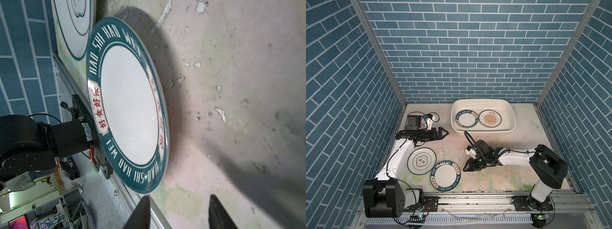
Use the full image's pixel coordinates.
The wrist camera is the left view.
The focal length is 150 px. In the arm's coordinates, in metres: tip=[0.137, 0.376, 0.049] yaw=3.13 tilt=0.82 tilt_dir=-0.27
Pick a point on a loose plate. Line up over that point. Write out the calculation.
Loose plate: pixel (129, 105)
Where the gripper would land: (208, 173)
Error right in the image ≈ -0.107 m
Error up in the image ≈ 0.034 m
Image right, in the arm's axes = (cos(yaw), sin(yaw)) = (cos(3.13), sin(3.13)) = (-1.000, 0.012)
Image up, in the arm's axes = (-sin(yaw), cos(yaw)) = (-0.012, -1.000)
Move = error right × image right + error up × image up = -0.107 × (-1.000, 0.012) + 0.034 × (-0.012, -1.000) = (0.107, -0.035) m
Target = tip + move = (0.137, 0.376) + (0.107, -0.035) = (0.244, 0.341) m
Distance to move = √(0.107² + (-0.035)²) = 0.113 m
Lined up before the move (within 0.02 m)? 0.113 ≥ 0.02, so no
